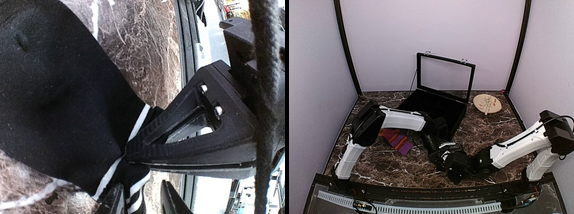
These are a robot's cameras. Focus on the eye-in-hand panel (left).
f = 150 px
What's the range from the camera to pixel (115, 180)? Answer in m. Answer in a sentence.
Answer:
The distance between the lens and pixel (115, 180) is 0.091 m.
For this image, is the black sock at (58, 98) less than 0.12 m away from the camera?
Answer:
Yes
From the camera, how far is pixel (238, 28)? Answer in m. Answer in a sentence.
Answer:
The camera is separated from pixel (238, 28) by 0.064 m.
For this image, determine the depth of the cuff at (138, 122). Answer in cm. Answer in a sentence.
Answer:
Relative to the camera, the cuff at (138, 122) sits at a depth of 11.1 cm.
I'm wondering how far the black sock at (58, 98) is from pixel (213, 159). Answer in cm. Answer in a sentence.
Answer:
The vector from pixel (213, 159) to the black sock at (58, 98) has a length of 8.1 cm.
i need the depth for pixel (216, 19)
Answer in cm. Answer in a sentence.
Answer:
The range from the camera to pixel (216, 19) is 38.6 cm.
